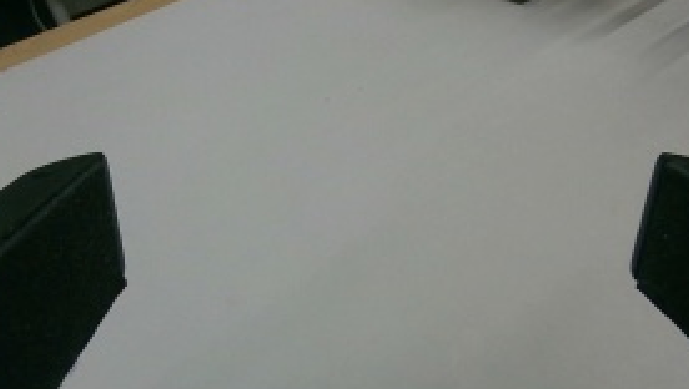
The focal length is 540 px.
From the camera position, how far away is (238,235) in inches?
8.88

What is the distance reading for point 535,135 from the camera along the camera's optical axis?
25.2 cm

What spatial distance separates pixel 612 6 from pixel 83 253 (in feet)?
1.165

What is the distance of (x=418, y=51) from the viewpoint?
12.85 inches

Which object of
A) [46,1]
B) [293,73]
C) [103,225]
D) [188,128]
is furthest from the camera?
[46,1]

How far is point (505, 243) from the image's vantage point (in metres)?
0.205

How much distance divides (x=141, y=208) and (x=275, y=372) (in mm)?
113

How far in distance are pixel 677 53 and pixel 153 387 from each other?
0.300 meters

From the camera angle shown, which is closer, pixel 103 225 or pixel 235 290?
pixel 103 225

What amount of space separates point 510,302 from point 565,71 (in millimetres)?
158

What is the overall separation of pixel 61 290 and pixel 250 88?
254 mm

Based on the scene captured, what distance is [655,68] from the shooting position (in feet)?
0.925

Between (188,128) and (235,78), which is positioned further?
(235,78)

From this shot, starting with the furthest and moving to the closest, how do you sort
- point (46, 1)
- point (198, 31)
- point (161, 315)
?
point (46, 1), point (198, 31), point (161, 315)

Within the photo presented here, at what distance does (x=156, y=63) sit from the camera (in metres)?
0.357

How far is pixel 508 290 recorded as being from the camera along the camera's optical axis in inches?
7.45

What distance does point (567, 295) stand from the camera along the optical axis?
7.29 inches

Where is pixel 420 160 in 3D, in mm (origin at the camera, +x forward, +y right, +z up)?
(248, 35, 15)

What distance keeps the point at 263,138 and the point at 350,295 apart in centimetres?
11.3

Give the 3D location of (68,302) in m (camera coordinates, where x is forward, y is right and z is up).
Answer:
(0.077, -0.040, -0.016)

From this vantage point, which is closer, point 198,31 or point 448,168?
point 448,168

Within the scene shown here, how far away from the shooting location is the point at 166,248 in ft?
0.740

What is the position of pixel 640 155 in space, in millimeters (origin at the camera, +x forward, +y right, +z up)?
(234, 127, 17)
